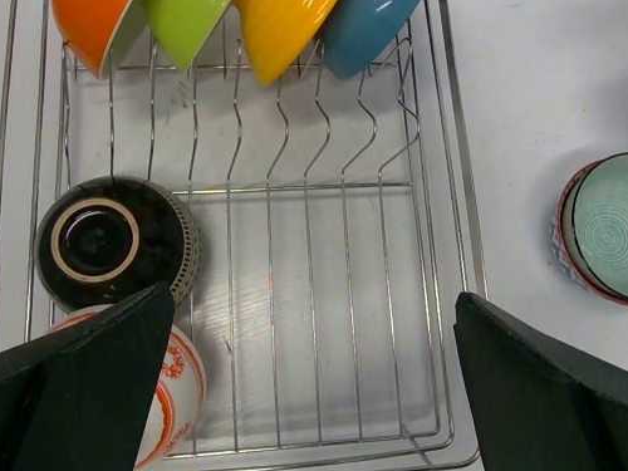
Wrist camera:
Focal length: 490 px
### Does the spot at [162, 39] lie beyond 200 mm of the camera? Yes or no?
Yes

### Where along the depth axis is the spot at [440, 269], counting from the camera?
408 mm

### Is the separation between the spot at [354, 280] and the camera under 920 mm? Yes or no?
Yes

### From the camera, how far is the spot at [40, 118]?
413 mm

